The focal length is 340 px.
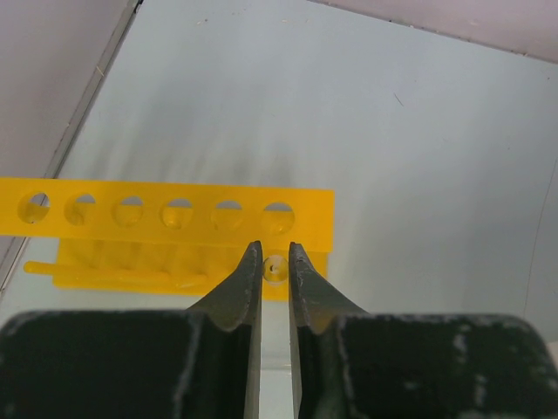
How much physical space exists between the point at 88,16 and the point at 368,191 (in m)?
0.337

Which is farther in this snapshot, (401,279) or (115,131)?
(115,131)

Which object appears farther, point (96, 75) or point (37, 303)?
point (96, 75)

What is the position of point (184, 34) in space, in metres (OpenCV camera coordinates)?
(-0.099, -0.179, 0.341)

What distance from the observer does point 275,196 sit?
0.212 metres

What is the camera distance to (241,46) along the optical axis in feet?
1.099

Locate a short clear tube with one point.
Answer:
(276, 268)

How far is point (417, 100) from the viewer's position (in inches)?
12.43

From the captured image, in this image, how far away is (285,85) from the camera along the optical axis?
0.325 metres

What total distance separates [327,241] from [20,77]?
12.34 inches

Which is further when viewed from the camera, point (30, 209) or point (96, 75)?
point (96, 75)

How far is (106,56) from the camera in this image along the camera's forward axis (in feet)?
1.247

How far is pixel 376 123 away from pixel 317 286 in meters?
0.253

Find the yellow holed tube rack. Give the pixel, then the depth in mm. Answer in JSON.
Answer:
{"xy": [166, 209], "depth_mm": 217}

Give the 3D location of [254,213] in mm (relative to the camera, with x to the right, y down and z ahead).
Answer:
(-17, 1, 211)

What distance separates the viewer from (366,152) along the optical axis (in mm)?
309

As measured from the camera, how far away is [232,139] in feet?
1.040

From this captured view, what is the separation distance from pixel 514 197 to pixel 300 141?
195 mm

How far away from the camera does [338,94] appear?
320 mm
